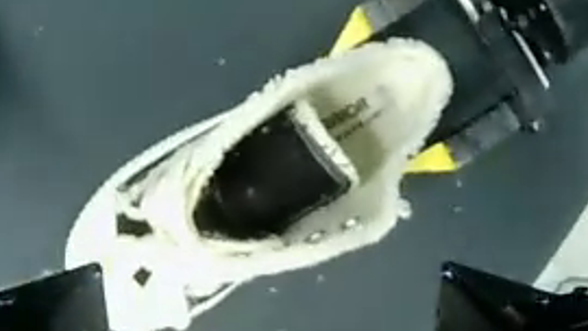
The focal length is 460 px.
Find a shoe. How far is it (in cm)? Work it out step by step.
Pixel: (279, 186)
Endpoints: (229, 111), (307, 267)
Apparent span = √((307 - 229)² + (267 - 111)²) = 174 px
Physical span ≈ 7.9 cm
Distance from the camera = focal length × physical span / apparent span = 460 × 7.9 / 174 = 20.9 cm
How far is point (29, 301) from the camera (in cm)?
7.6
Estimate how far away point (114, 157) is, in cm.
29.1
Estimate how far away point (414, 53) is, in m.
0.275
